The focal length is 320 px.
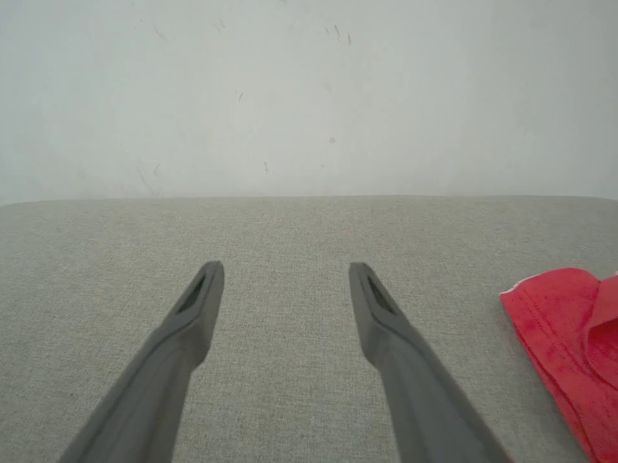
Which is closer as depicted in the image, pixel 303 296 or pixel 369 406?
pixel 369 406

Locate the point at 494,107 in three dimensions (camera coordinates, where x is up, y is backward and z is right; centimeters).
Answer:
(19.4, -50.6, 28.7)

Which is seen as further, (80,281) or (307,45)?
(307,45)

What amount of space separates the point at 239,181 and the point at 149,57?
25.5 centimetres

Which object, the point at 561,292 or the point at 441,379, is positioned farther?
the point at 561,292

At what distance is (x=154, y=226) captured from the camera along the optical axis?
38.9 centimetres

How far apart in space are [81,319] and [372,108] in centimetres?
48.1

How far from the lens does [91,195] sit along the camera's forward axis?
66.7 cm

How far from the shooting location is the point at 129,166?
619 millimetres

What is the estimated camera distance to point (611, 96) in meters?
0.482

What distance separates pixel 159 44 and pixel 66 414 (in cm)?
51.8

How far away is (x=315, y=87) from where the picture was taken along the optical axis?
1.669 feet

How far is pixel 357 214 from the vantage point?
402 mm

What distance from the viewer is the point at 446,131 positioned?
534mm

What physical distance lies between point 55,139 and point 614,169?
1.025m

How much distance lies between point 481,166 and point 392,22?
10.99 inches

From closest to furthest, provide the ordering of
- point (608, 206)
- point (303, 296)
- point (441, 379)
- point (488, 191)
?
point (441, 379)
point (303, 296)
point (608, 206)
point (488, 191)

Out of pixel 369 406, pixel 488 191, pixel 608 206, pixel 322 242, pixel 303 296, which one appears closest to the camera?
pixel 369 406

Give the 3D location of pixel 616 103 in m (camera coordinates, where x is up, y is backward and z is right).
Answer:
(0.193, -0.487, 0.464)

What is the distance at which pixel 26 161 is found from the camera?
63.2 cm

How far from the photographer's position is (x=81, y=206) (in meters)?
0.472

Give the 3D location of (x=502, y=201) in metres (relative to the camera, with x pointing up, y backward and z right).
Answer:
(0.039, -0.427, 0.251)

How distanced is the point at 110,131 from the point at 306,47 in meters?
0.398
